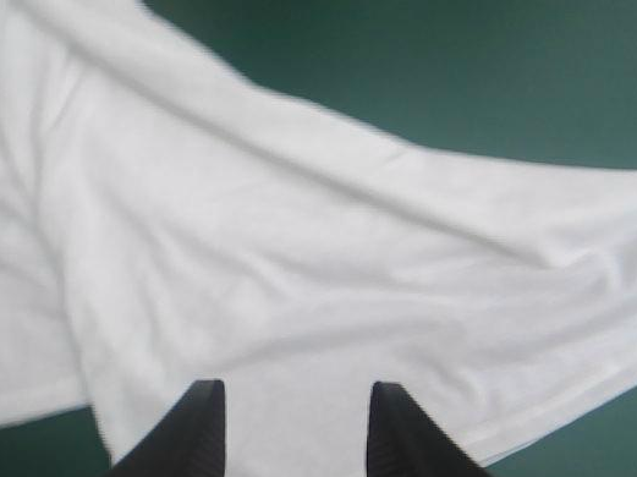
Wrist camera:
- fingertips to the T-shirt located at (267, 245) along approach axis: 24 centimeters.
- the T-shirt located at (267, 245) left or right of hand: Left.
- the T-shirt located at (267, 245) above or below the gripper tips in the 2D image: Above.
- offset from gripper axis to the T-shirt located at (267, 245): 2 centimeters left, 5 centimeters down.
